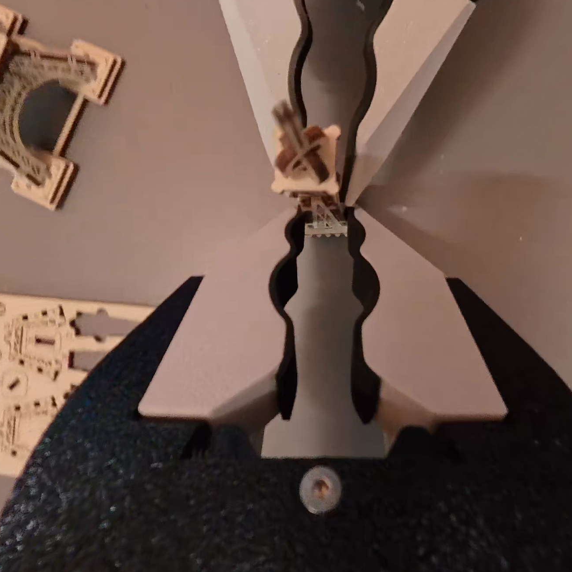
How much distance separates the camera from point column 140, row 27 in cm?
17.6 centimeters

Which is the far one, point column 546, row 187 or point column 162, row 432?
Point column 546, row 187

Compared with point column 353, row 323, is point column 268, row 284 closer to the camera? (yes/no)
Yes

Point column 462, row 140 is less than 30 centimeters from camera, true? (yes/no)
Yes

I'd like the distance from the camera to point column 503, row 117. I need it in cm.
14.7 centimeters

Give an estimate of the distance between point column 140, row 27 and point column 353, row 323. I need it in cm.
18.5 centimeters

